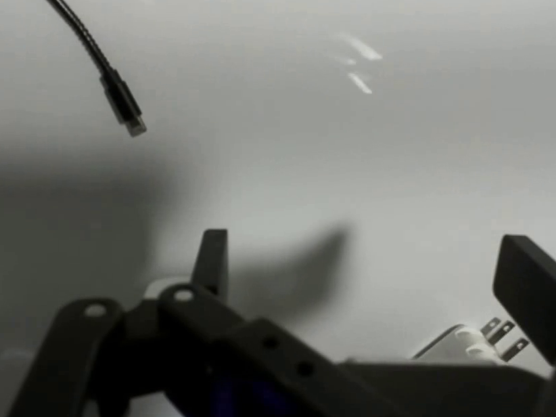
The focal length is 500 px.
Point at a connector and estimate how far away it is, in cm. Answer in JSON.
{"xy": [128, 113], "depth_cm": 19.2}
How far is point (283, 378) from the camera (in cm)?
8.3
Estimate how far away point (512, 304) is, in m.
0.151
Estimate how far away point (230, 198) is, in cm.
22.3
